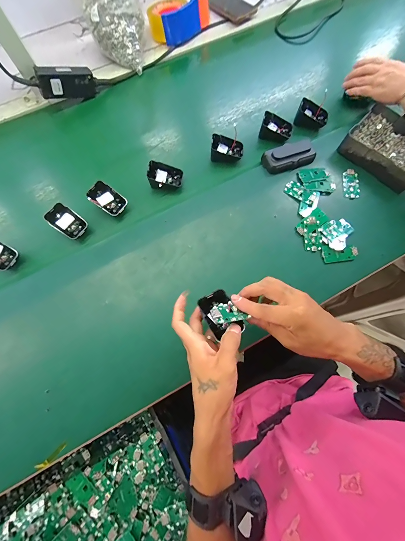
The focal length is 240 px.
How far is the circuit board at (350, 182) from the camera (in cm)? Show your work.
Edge pixels: (348, 168), (352, 199)
True span ≈ 6.4 cm
Span in the image = √((352 − 348)² + (199 − 168)²) = 31 px
Distance = focal length × true span / span in the image = 240 × 6.4 / 31 = 49.5 cm
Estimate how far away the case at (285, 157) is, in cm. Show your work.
Edge pixels: (262, 165), (313, 149)
True span ≈ 11.1 cm
Span in the image = √((313 − 262)² + (165 − 149)²) = 53 px
Distance = focal length × true span / span in the image = 240 × 11.1 / 53 = 50.3 cm
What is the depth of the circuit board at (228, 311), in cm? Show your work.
Edge pixels: (207, 315), (250, 316)
True span ≈ 5.5 cm
Span in the image = √((250 − 207)² + (316 − 315)²) = 43 px
Distance = focal length × true span / span in the image = 240 × 5.5 / 43 = 30.7 cm
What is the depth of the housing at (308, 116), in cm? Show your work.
Edge pixels: (297, 110), (326, 122)
True span ≈ 7.1 cm
Span in the image = √((326 − 297)² + (122 − 110)²) = 31 px
Distance = focal length × true span / span in the image = 240 × 7.1 / 31 = 55.0 cm
